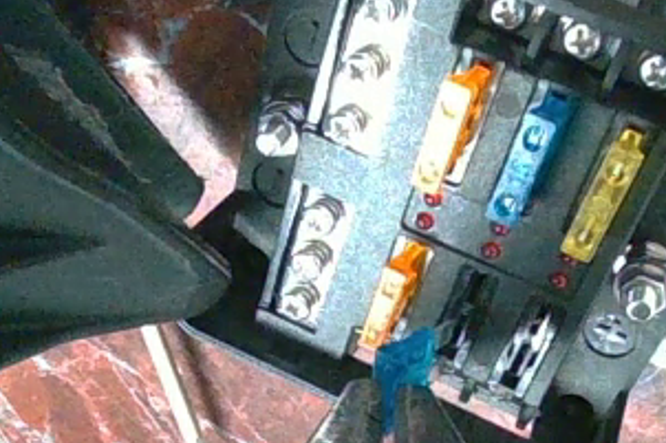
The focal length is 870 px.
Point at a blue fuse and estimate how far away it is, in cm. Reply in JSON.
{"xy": [539, 133], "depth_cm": 12.6}
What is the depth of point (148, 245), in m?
0.136
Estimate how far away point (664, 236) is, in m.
0.148
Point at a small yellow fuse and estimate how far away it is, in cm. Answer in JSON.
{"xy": [622, 161], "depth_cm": 12.5}
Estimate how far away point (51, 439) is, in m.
0.255
